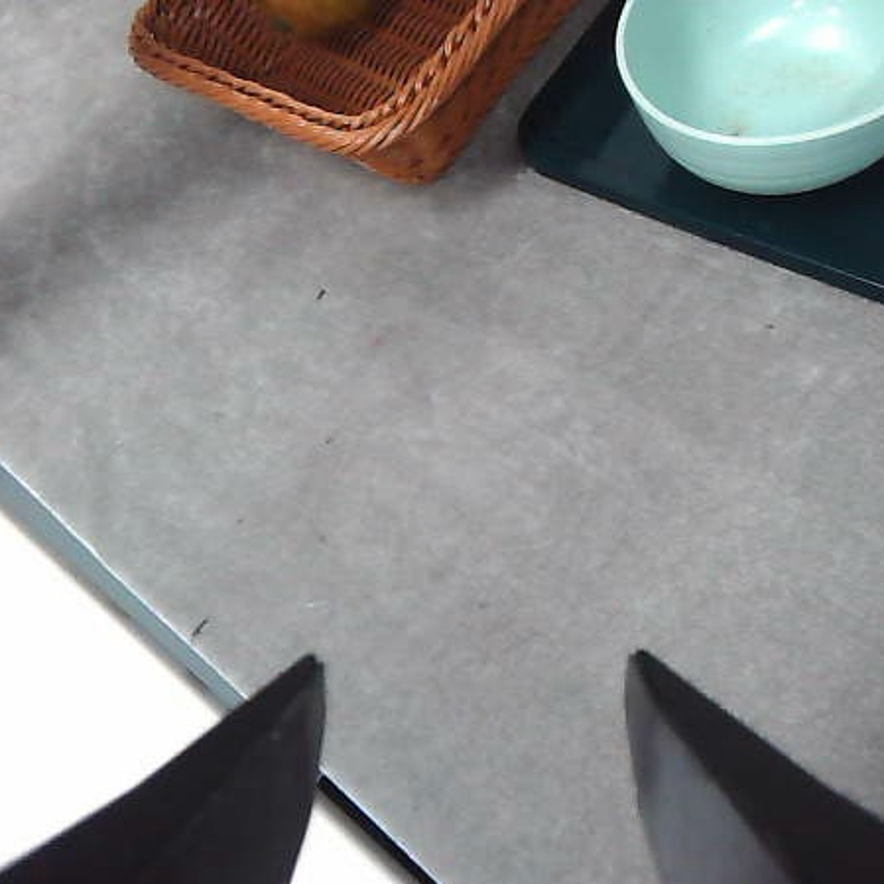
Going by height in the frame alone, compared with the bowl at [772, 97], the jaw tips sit lower.
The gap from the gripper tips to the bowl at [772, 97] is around 12.8 inches.
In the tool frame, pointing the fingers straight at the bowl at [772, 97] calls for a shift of 4.8 inches to the right and 3.2 inches up.
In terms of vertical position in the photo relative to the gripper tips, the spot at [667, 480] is further up.
